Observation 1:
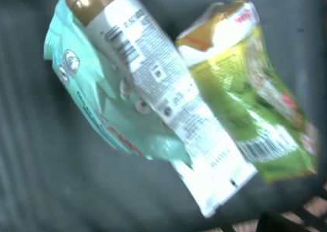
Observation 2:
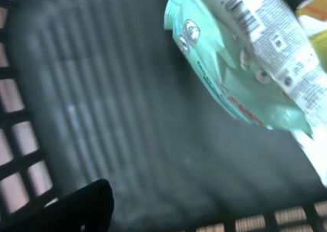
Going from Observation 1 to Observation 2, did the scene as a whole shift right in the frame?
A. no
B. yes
B

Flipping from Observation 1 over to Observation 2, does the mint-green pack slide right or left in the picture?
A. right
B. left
A

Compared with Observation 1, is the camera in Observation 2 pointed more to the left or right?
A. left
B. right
A

